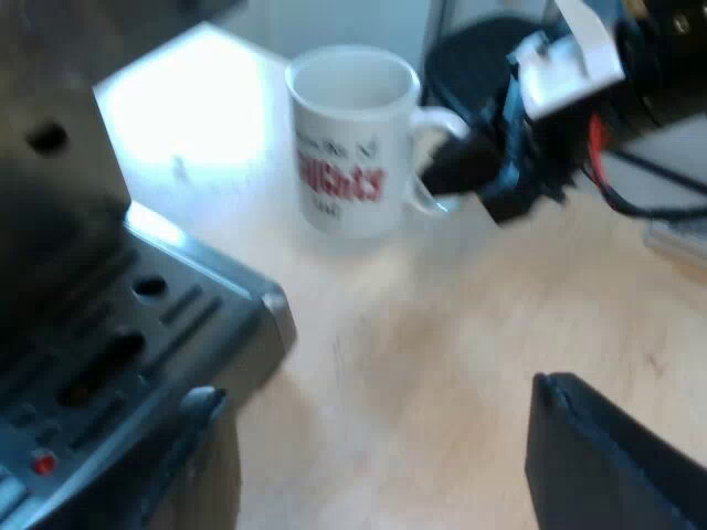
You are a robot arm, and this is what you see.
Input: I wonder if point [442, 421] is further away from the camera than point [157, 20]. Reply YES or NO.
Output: YES
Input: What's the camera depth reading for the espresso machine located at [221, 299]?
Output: 39.3cm
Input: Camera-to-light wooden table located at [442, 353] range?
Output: 45.8cm
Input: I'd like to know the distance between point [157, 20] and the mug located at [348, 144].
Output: 17.7cm
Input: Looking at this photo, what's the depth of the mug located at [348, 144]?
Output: 40.0cm
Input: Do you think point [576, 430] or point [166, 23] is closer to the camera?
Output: point [576, 430]
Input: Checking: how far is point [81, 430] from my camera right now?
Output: 33.2cm
